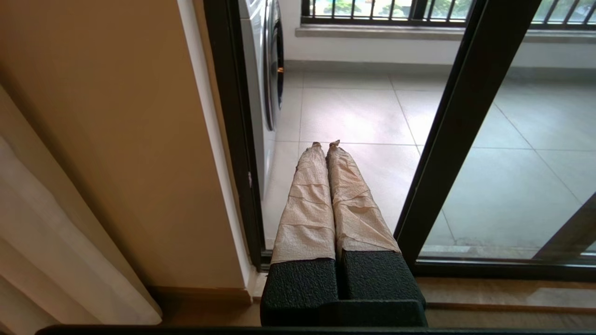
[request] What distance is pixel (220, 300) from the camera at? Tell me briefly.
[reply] Somewhere near 1.090m.
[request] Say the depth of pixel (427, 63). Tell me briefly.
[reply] 2.385m or so.
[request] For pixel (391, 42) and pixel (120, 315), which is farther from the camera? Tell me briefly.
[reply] Probably pixel (391, 42).
